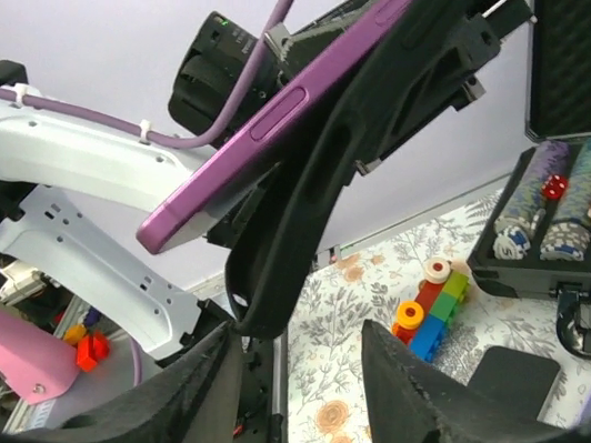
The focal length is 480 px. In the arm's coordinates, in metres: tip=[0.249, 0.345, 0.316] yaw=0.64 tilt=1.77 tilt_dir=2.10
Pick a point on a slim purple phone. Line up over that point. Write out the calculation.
Slim purple phone: at (216, 181)
Where the gripper would land: below the picture
Offset right in the picture ≈ 0.006 m
Offset up in the picture ≈ 0.000 m
Picture right, in the arm's axes = (cos(yaw), sin(yaw)) = (cos(0.64), sin(0.64)) = (0.802, 0.597)
Picture up, in the arm's axes = (-sin(yaw), cos(yaw)) = (-0.597, 0.802)
Move = offset right · picture right + offset up · picture up = 0.006 · (0.802, 0.597) + 0.000 · (-0.597, 0.802) = (0.005, 0.004) m
Goal = tip + move = (0.249, 0.345) + (0.005, 0.004) = (0.254, 0.349) m
Length of the move = √(0.005² + 0.004²) = 0.006 m
Already lined up (within 0.02 m)? 0.006 < 0.02, so yes
